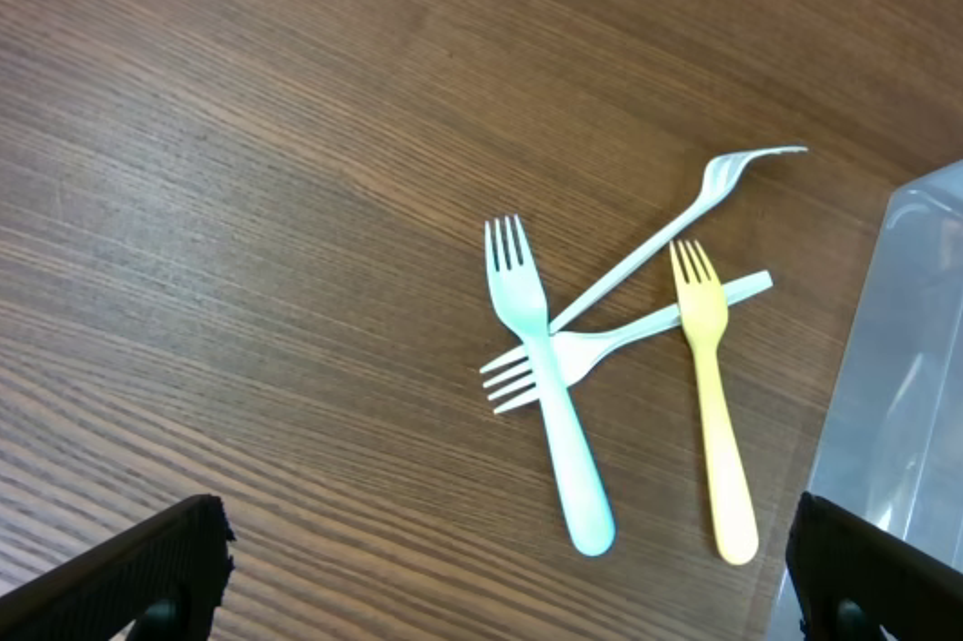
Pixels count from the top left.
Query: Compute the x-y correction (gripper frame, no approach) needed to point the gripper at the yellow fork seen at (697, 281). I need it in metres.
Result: right: 0.093 m; down: 0.041 m
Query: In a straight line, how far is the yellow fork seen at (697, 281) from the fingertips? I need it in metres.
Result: 0.224 m
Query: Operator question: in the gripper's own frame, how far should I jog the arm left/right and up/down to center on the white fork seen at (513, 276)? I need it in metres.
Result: right: 0.001 m; down: 0.031 m
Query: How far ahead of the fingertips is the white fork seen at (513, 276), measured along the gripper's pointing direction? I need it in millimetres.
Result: 181 mm
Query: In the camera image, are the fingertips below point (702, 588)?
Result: no
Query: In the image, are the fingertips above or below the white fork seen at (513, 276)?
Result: below
